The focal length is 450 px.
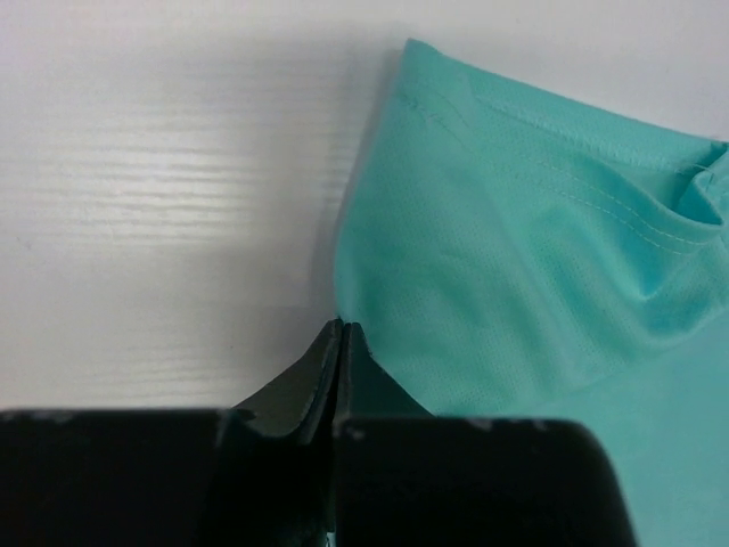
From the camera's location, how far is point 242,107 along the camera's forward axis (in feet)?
0.44

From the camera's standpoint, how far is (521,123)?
0.15 m

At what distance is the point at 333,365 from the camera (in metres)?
0.10

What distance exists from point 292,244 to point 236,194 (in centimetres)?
2.4

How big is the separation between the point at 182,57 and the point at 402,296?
100 mm

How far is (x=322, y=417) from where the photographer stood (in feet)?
0.24

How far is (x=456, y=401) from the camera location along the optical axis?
0.17 m

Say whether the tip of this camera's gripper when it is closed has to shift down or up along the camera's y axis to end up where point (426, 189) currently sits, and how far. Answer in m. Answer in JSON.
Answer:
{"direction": "up", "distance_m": 0.046}

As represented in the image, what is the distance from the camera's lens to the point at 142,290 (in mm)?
143

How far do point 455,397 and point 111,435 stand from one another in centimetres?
14.8

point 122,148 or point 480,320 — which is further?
point 480,320

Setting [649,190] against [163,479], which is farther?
[649,190]

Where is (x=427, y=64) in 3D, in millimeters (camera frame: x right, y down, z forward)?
(20, -66, 137)

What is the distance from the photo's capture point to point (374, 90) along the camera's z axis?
0.14 meters

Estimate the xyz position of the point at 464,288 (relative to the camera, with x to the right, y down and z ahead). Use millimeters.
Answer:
(35, 4, 155)

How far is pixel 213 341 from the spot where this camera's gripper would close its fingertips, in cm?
4.6

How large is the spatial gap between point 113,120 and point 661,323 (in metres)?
0.20

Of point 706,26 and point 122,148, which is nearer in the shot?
point 122,148

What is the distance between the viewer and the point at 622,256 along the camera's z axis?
0.547 ft

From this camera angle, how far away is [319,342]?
0.396ft

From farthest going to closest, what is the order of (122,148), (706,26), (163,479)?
(706,26) → (122,148) → (163,479)

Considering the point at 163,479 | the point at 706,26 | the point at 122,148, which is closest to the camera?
the point at 163,479

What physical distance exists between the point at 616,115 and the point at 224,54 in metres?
0.13

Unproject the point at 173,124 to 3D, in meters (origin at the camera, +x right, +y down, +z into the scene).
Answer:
(-0.056, -0.046, 0.133)

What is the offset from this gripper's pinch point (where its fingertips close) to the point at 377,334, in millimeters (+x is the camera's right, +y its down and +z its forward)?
(10, 2, 8)

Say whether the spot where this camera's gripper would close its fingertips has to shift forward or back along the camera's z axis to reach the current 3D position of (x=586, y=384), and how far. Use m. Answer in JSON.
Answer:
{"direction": "forward", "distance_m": 0.030}

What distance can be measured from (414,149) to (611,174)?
7.3 centimetres
